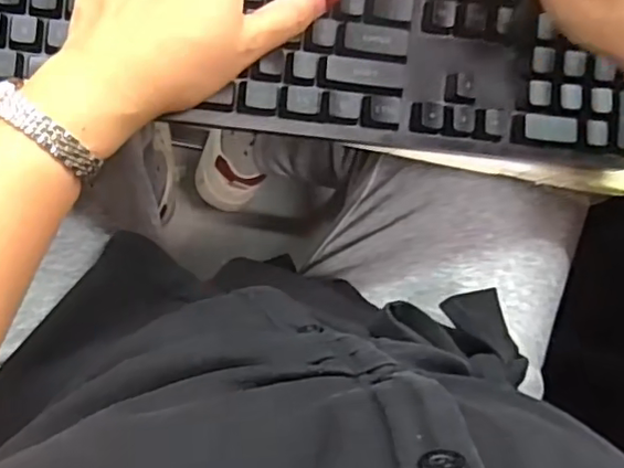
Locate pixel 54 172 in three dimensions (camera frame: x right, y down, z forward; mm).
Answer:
(-115, -27, 278)

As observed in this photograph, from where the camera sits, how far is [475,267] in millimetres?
484

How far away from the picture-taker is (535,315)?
19.51 inches

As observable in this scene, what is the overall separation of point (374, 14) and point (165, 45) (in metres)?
0.13

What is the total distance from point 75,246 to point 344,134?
0.607ft

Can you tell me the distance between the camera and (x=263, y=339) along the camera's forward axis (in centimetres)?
31.1

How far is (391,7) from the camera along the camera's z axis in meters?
0.38

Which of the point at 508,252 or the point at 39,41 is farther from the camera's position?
the point at 508,252

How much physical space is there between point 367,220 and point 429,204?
51mm

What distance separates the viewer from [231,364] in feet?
0.92

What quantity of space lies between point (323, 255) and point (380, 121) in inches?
7.41

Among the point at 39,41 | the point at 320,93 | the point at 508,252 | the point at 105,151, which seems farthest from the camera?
the point at 508,252

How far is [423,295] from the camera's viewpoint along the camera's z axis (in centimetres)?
49.1

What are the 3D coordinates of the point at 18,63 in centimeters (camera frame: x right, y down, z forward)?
(-15.5, -9.1, 32.5)

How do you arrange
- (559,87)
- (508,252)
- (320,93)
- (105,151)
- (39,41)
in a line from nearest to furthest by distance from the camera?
(105,151)
(39,41)
(320,93)
(559,87)
(508,252)

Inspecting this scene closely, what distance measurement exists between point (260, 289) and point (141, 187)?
166mm

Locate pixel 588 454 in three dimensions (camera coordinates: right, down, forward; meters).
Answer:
(0.083, 0.068, 0.220)

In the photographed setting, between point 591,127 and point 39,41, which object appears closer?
point 39,41

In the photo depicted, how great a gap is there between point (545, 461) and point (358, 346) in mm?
113

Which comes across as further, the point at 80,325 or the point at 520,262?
the point at 520,262

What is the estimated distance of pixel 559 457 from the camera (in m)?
0.21

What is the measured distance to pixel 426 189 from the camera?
0.50 meters

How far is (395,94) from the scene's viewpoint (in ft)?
1.26
